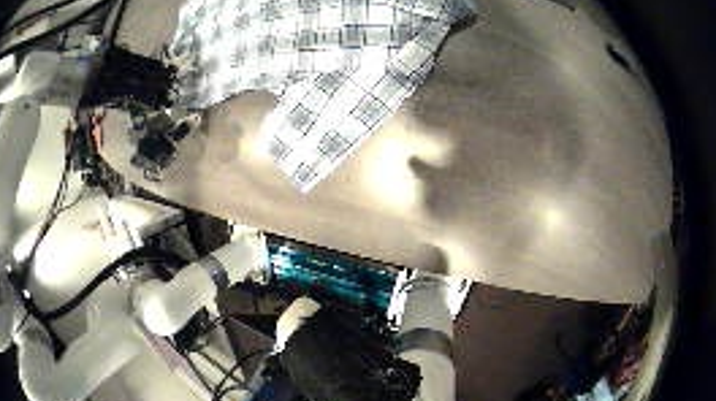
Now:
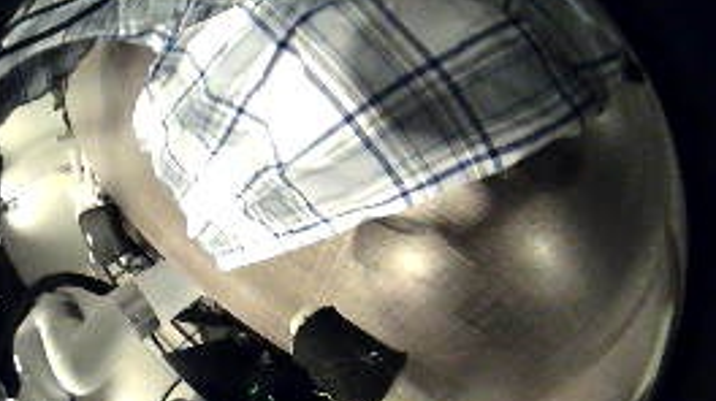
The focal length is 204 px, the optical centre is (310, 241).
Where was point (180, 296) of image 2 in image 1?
[242, 263]
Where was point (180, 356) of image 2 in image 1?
[240, 317]
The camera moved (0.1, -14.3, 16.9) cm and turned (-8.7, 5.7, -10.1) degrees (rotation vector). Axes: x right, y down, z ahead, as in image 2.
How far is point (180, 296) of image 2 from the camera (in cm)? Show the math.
In image 1: (242, 263)
Lens distortion: too large to triangulate
Depth ≈ 29.9 cm
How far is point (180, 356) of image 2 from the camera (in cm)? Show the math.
In image 1: (240, 317)
Lens distortion: too large to triangulate
Depth ≈ 32.8 cm
